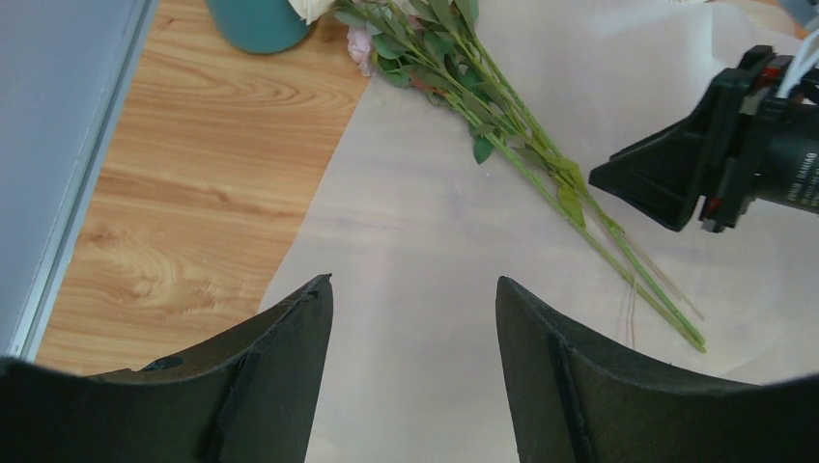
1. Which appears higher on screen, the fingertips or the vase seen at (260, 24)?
The vase seen at (260, 24) is higher in the picture.
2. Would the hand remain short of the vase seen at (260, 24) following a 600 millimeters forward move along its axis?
No
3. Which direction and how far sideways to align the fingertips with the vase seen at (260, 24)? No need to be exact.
Roughly 14 centimeters to the left for the vase seen at (260, 24).
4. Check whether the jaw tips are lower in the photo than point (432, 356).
No.
